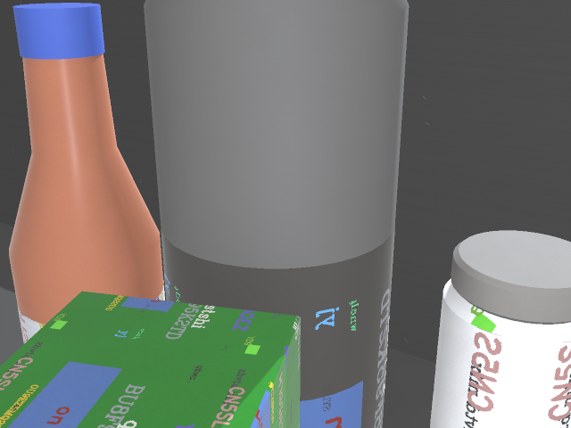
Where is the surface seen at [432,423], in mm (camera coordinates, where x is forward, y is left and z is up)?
(294, -66, -94)

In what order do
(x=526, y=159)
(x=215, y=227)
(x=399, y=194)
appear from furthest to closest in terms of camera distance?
1. (x=399, y=194)
2. (x=526, y=159)
3. (x=215, y=227)

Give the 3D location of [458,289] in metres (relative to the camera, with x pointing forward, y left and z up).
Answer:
(0.261, -0.069, -0.030)

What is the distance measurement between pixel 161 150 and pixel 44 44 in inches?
2.28

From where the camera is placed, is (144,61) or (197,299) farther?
(144,61)

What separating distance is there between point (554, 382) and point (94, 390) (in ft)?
0.59

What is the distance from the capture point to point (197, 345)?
160 mm

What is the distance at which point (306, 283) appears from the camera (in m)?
0.21

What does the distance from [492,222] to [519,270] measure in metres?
0.39

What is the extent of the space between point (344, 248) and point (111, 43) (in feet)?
2.25

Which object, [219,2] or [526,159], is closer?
[219,2]

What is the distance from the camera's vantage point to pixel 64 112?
0.776 feet

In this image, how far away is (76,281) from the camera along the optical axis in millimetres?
245

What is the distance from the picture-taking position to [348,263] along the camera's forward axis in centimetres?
21.5

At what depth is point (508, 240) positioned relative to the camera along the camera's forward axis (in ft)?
0.91

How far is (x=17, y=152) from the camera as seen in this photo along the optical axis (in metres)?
0.99

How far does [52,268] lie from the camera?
0.24 meters

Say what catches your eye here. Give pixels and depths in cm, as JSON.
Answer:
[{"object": "bottle", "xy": [75, 176], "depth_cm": 24.3}]
